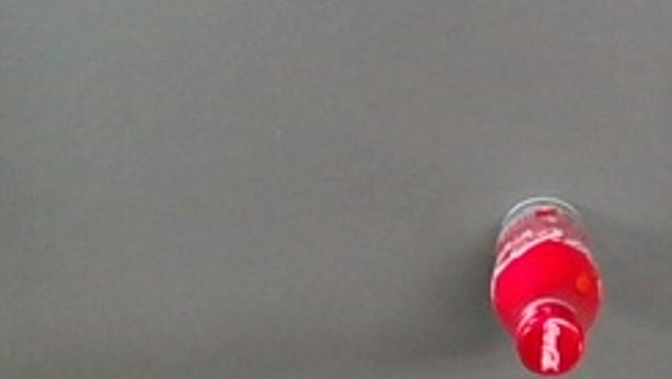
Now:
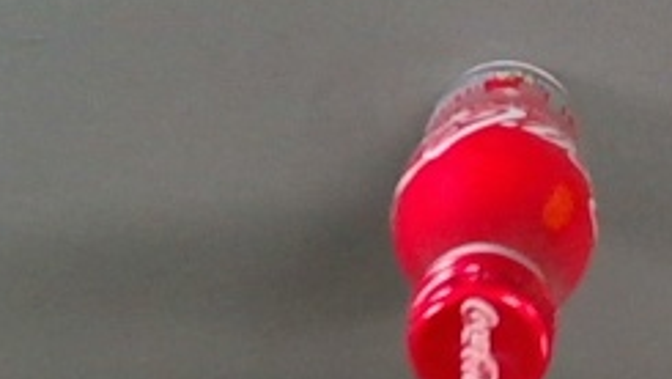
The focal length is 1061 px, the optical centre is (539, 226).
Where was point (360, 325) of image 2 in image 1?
[448, 360]
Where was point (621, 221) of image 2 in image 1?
[612, 296]
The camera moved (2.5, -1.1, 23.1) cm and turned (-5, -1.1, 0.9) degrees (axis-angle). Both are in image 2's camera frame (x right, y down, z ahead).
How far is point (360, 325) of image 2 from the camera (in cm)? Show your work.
Same point in image 1: (448, 360)
Lens distortion: small
Corrected for the turn = (448, 360) rotated by (5, 1.1, -0.9) degrees = (470, 268)
Parallax in x = 470 − 360 = 110 px
Pixels from centre = 470 − 539 = -69 px
Depth = (focal length × move right − pixels from centre × move ahead) / parallax = (1061 × 2.5 − (-69) × 23.1) / 110 = (2652.5 − (-1593.9)) / 110 = 4246.4 / 110 = 38.6 cm
